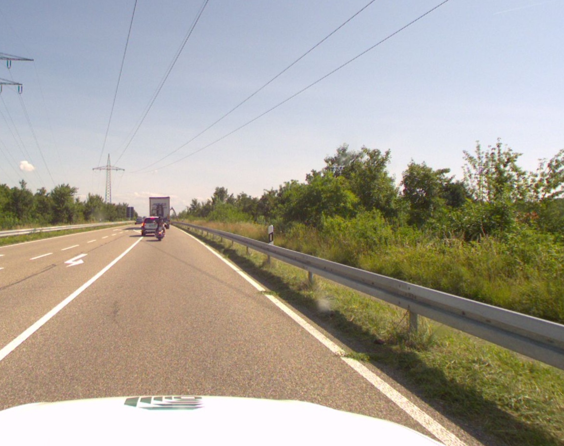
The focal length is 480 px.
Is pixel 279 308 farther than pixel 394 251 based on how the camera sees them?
No

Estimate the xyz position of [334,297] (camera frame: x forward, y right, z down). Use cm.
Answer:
(869, 78, 126)

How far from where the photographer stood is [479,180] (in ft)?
81.0

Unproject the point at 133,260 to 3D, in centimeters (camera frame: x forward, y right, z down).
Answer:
(1590, -517, 130)

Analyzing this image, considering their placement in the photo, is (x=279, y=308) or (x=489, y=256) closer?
(x=279, y=308)

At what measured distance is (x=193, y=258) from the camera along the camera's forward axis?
16.7 m

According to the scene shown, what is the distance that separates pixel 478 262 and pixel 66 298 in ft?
29.2

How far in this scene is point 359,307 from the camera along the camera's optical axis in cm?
772

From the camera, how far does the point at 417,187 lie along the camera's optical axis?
24862 mm

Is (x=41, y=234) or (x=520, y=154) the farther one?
(x=41, y=234)

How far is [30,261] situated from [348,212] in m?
14.8

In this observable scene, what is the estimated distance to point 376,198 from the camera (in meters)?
24.5

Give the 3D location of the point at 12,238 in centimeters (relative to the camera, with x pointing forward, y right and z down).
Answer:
(2594, -1632, 98)

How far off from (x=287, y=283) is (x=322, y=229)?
15.5m

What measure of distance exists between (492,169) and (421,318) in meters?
20.8

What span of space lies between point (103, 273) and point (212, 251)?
28.3 feet

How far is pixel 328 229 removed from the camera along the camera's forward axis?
2098 cm

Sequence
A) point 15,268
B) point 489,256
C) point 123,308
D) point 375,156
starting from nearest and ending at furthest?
point 123,308, point 489,256, point 15,268, point 375,156

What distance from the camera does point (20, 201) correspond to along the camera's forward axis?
1845 inches

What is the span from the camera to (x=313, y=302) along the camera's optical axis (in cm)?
836

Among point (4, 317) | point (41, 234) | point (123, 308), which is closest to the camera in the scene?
point (4, 317)

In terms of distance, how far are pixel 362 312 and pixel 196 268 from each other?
24.4ft

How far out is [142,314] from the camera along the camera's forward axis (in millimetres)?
7083
